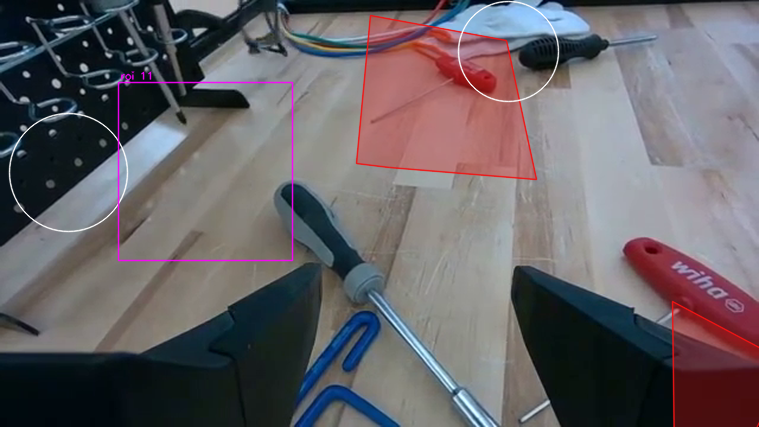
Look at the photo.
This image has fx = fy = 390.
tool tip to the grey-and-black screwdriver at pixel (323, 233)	5.3 inches
